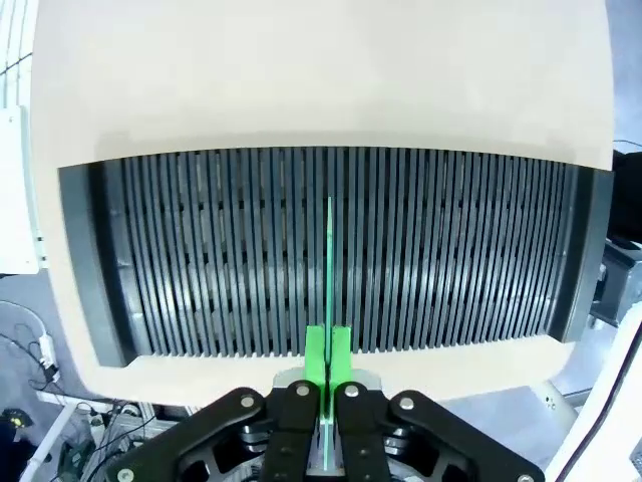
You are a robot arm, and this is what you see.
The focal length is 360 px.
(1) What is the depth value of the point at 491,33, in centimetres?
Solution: 25.4
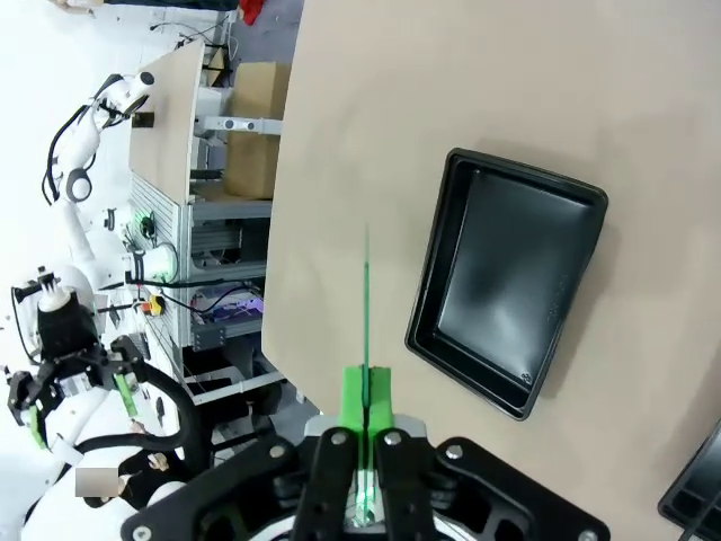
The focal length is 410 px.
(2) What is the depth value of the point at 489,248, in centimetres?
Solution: 33.3
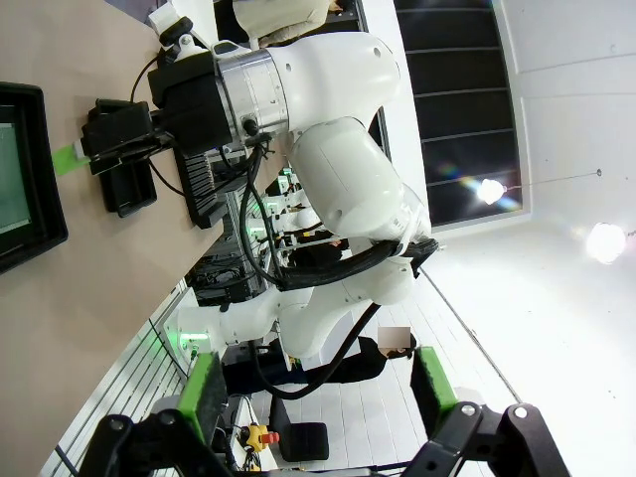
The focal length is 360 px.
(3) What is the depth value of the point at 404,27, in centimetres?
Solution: 451.5
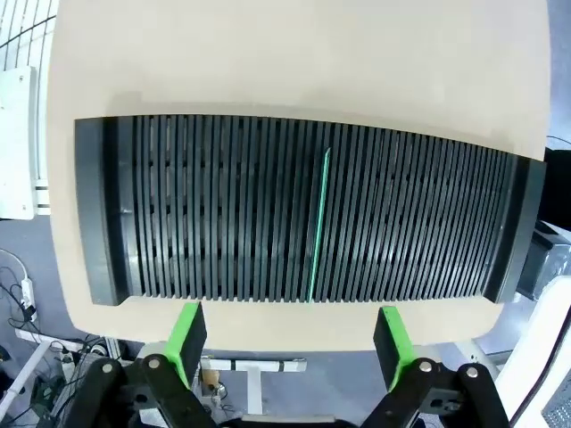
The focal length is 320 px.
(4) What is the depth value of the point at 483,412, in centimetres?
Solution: 6.7
